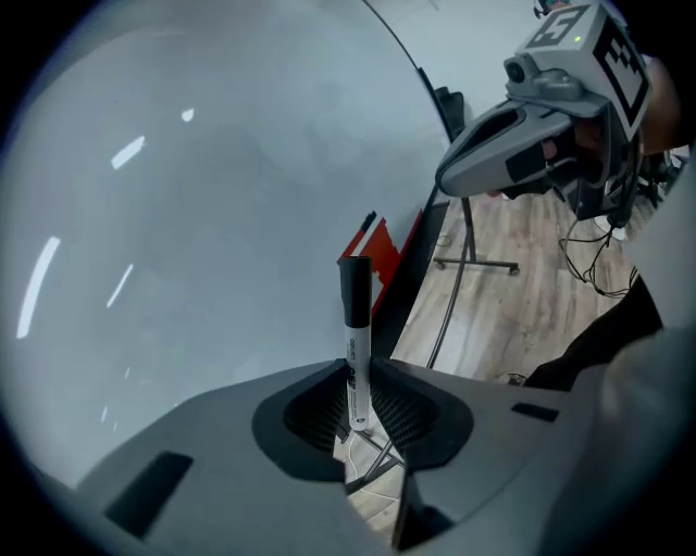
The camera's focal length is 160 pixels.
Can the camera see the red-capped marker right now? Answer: no
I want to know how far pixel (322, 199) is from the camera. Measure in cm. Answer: 15.7
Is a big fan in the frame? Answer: no
